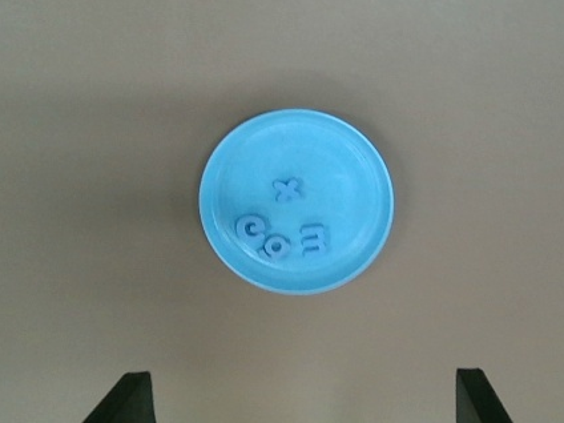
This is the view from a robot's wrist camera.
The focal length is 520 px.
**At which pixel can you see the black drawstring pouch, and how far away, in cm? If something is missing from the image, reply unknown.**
unknown

